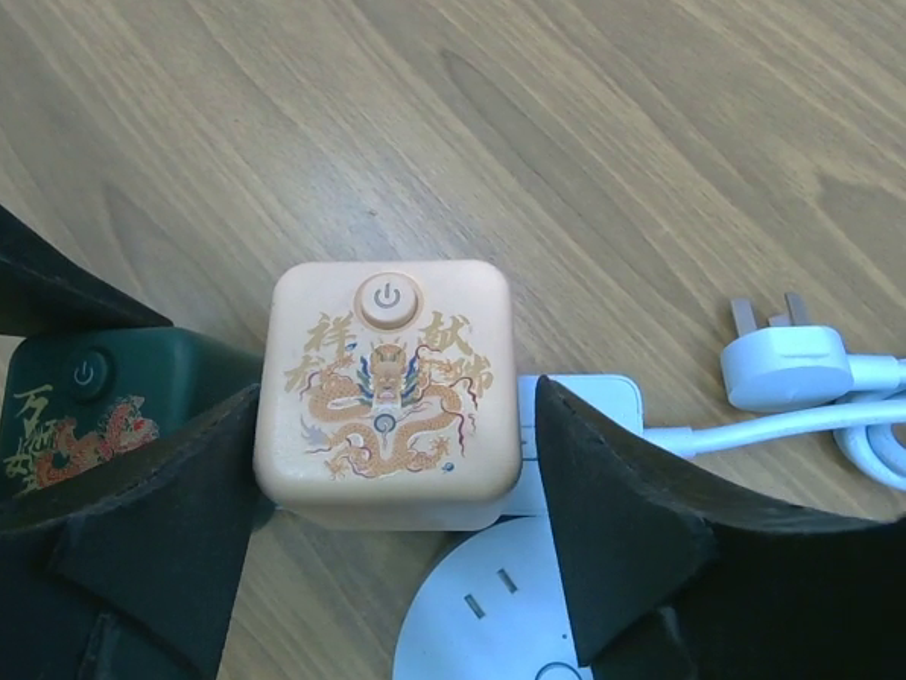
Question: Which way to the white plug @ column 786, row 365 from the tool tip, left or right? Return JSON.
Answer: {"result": "right"}

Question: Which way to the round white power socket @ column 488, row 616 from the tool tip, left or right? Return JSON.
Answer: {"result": "right"}

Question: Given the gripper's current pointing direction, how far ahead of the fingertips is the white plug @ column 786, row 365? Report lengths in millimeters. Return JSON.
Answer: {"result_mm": 26}

